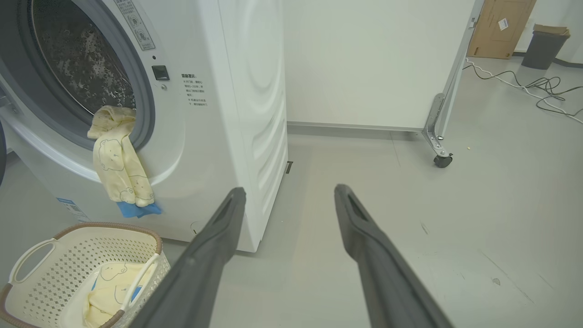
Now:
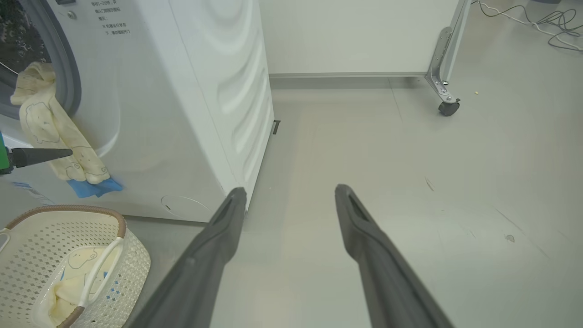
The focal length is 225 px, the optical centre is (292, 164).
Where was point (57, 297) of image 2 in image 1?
[90, 304]
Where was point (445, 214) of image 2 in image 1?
[437, 256]
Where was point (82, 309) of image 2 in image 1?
[122, 312]
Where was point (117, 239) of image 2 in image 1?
[155, 255]
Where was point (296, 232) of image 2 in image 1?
[303, 263]
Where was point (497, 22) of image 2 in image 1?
[490, 84]
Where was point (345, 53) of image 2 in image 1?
[351, 108]
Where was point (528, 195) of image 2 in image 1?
[514, 244]
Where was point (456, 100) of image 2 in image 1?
[449, 154]
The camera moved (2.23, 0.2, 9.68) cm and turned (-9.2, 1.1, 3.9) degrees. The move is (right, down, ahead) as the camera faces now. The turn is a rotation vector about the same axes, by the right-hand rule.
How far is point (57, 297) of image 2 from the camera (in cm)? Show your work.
Same point in image 1: (90, 304)
Lens distortion: too large to triangulate
Depth ≈ 39.9 cm
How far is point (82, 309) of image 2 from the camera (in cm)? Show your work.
Same point in image 1: (122, 312)
Lens distortion: too large to triangulate
Depth ≈ 30.8 cm
